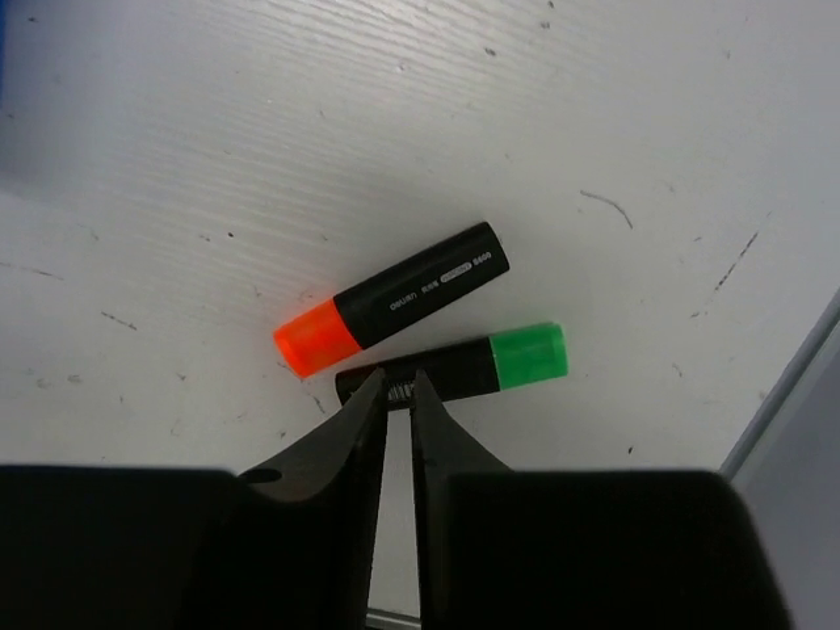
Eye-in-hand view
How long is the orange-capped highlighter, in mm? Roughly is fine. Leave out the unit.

103

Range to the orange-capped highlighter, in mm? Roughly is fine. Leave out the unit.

216

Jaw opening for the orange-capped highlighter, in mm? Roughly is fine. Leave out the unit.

25

